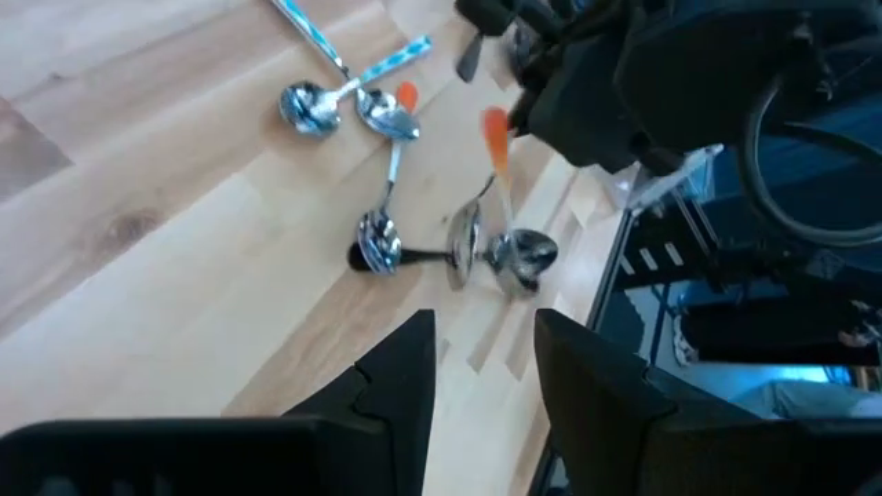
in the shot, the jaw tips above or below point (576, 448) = above
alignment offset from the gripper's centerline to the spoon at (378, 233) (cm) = 6 left, 3 down
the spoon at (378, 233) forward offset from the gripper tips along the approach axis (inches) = 7
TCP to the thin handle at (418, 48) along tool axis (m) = 0.32
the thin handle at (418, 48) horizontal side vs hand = left
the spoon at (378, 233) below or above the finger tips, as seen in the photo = above
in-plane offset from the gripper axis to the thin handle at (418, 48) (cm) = 3 left, 9 up
